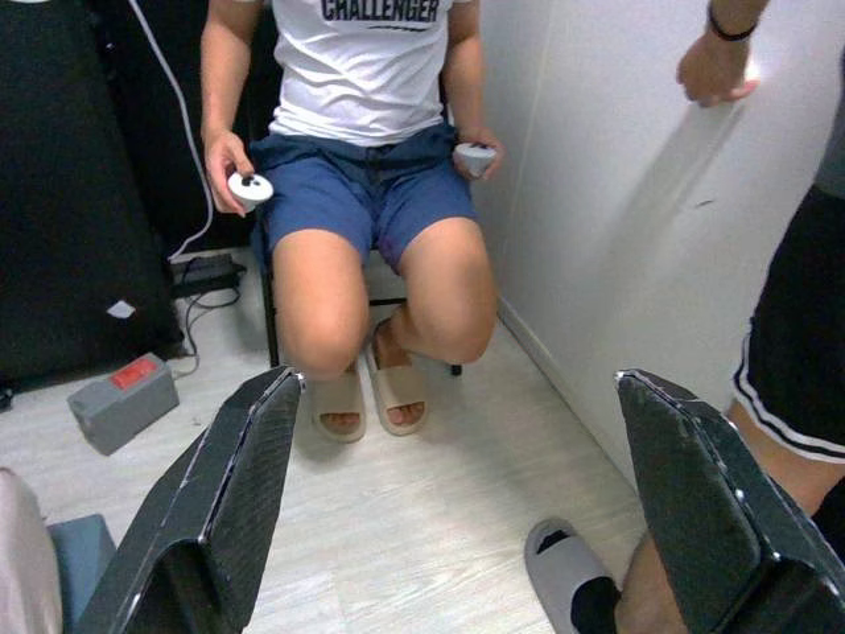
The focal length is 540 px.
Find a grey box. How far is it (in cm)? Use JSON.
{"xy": [122, 400], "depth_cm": 98.4}
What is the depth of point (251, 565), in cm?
8.2
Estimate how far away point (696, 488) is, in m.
0.081
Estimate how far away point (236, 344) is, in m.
1.289
